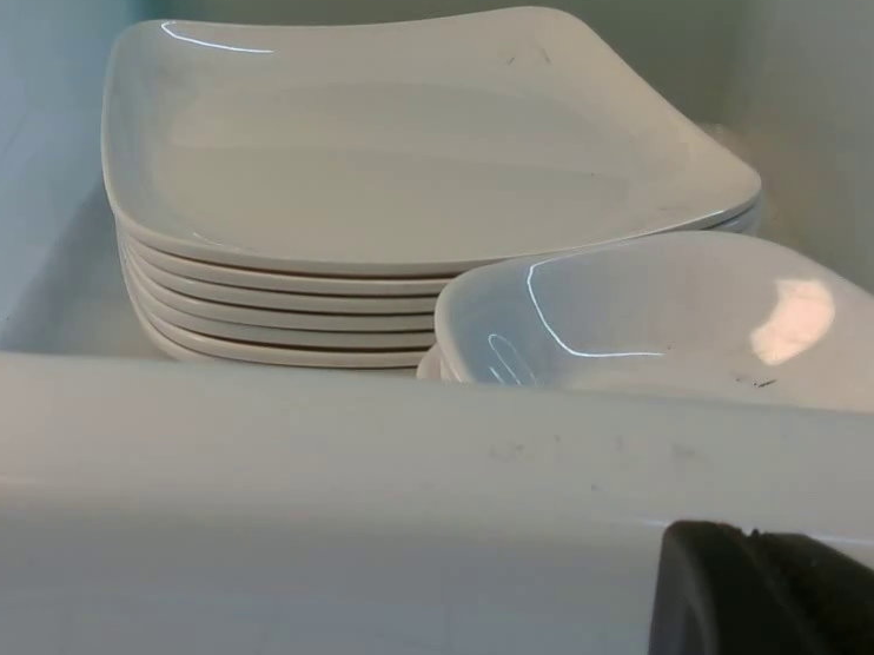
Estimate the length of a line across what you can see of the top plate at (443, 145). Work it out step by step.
Real span ≈ 24.4 cm
Edges: (102, 155), (704, 133)
Span in the image = √((704 − 102)² + (155 − 133)²) = 602 px
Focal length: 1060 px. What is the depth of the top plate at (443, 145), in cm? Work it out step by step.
Distance = focal length × real span / span in the image = 1060 × 24.4 / 602 = 43.0 cm
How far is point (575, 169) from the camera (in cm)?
43.5
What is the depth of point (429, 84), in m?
0.510
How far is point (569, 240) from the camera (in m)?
0.387
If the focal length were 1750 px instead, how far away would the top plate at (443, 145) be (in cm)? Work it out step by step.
Distance = focal length × real span / span in the image = 1750 × 24.4 / 602 = 70.9 cm
